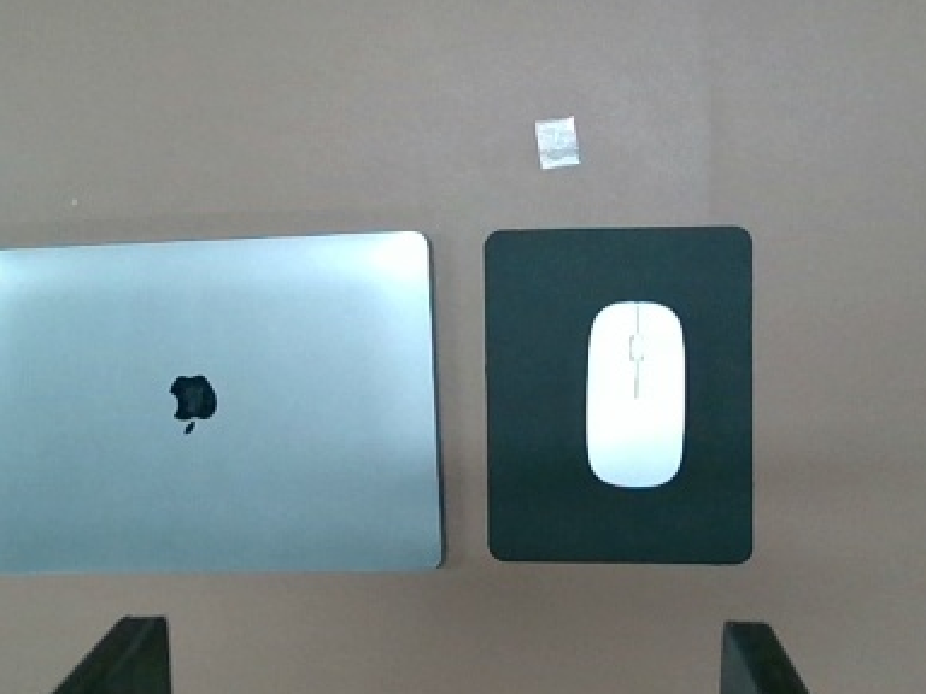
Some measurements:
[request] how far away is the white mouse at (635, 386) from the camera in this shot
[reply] It's roughly 0.574 m from the lens.
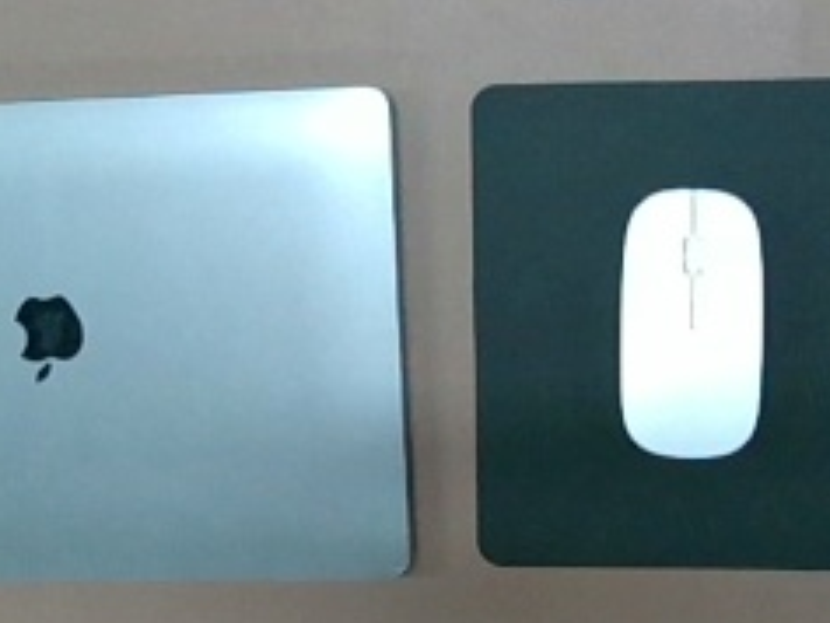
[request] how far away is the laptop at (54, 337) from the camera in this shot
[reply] It's roughly 0.591 m from the lens.
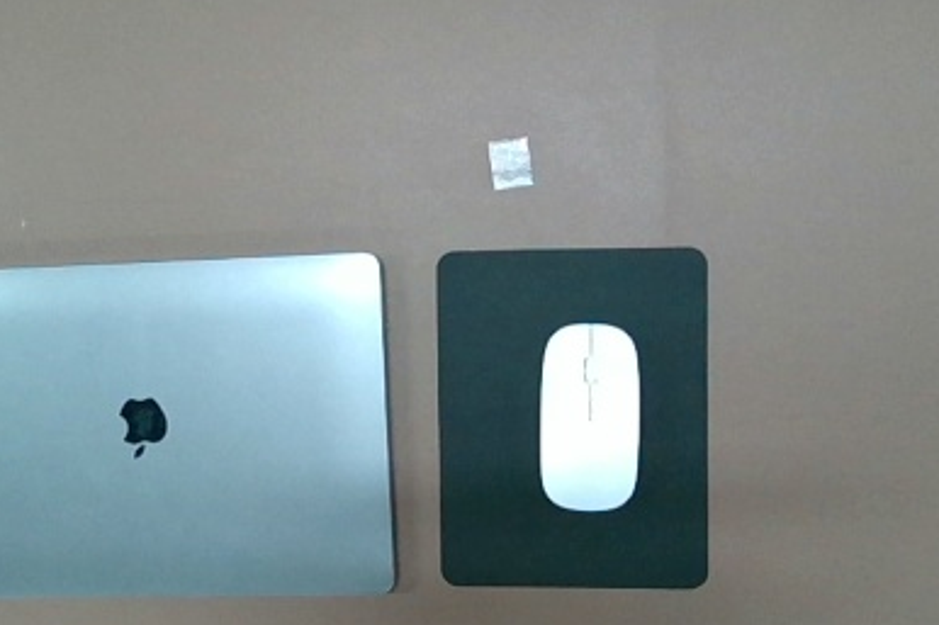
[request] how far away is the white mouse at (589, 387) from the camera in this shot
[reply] It's roughly 0.573 m from the lens.
